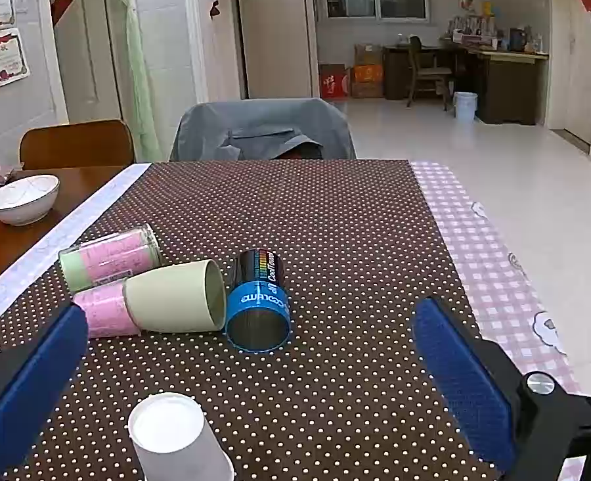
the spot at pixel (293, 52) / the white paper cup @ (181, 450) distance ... 392 cm
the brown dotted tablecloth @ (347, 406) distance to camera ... 35 cm
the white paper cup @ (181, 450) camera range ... 23 cm
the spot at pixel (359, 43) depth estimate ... 463 cm
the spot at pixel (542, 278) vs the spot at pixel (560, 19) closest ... The spot at pixel (542, 278)
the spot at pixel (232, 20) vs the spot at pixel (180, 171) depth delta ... 239 cm
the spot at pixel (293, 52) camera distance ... 363 cm
